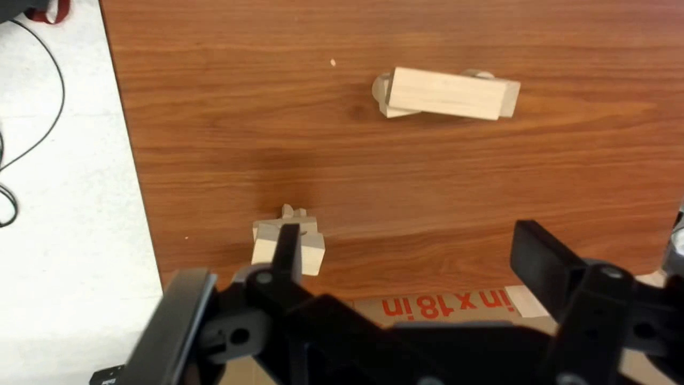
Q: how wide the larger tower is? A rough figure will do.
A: It measures about 3 cm.
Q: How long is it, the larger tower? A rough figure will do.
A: Probably 12 cm.
